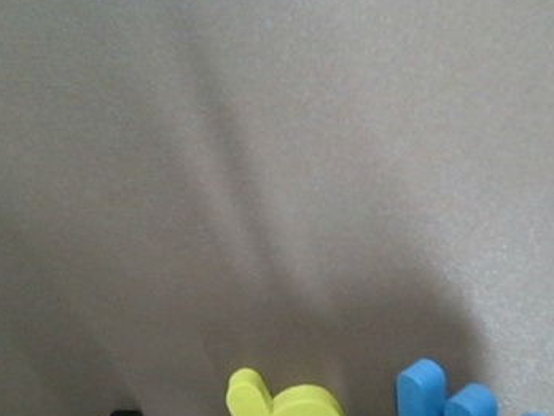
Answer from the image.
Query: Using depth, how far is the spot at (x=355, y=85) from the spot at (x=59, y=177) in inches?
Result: 2.8 inches
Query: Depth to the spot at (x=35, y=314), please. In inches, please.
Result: 5.8 inches
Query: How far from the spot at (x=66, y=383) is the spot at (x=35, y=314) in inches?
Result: 0.7 inches
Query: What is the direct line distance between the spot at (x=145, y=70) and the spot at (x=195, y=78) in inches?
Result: 0.4 inches
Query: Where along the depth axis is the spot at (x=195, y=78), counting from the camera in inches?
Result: 5.4 inches
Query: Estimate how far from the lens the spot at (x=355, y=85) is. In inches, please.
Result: 5.4 inches
